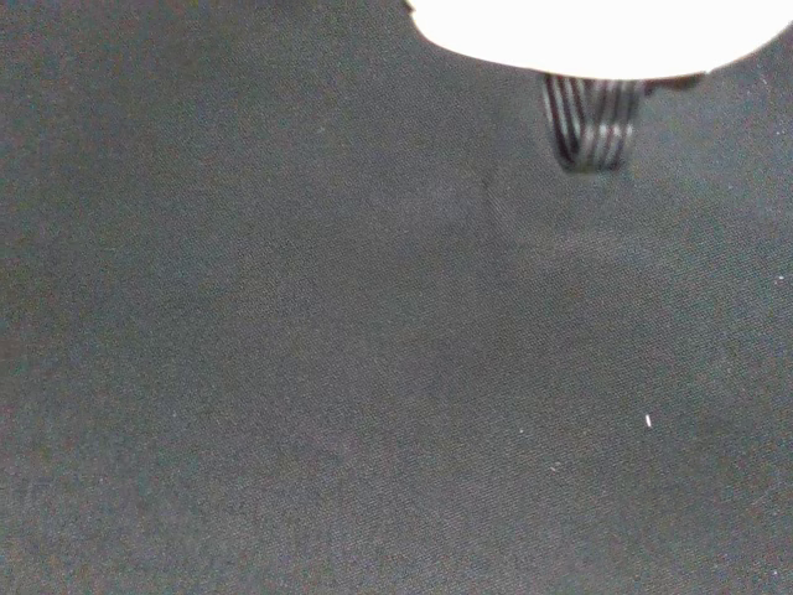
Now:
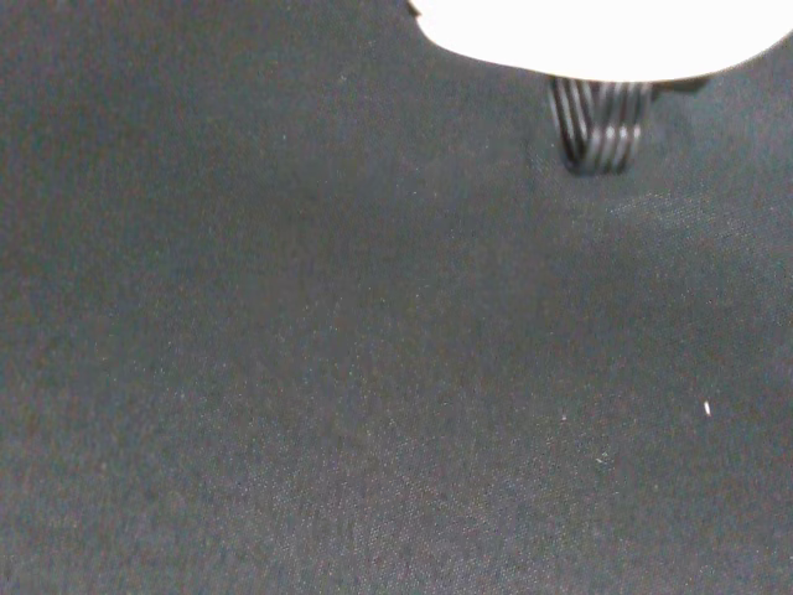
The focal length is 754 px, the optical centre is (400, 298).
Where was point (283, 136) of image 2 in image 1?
[267, 179]
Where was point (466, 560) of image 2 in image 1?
[434, 562]
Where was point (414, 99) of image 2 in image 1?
[385, 146]
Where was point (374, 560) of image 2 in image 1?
[351, 564]
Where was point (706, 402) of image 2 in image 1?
[647, 415]
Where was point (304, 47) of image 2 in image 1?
[286, 100]
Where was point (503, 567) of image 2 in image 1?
[468, 567]
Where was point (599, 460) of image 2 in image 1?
[553, 469]
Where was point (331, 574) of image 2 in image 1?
[311, 577]
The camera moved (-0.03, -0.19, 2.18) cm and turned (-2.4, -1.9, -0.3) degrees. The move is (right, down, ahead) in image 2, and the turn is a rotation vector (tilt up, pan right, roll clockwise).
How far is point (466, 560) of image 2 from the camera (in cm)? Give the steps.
Same point in image 1: (434, 562)
Lens distortion: small
Corrected for the turn = (434, 562) rotated by (2.4, 1.9, 0.3) degrees = (457, 528)
Parallax in y = 528 - 560 = -32 px
Pixels from centre = 528 - 298 = 230 px
Depth = (focal length × move down - pixels from centre × move ahead) / parallax = (754 × (-0.19) - 230 × 2.18) / (-32) = (-143.26 - 501.4) / (-32) = -644.66 / (-32) = 20.1 cm
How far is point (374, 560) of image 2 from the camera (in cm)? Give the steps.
Same point in image 1: (351, 564)
Lens distortion: small
Corrected for the turn = (351, 564) rotated by (2.4, 1.9, 0.3) degrees = (375, 528)
Parallax in y = 528 - 560 = -32 px
Pixels from centre = 528 - 298 = 230 px
Depth = (focal length × move down - pixels from centre × move ahead) / parallax = (754 × (-0.19) - 230 × 2.18) / (-32) = (-143.26 - 501.4) / (-32) = -644.66 / (-32) = 20.1 cm
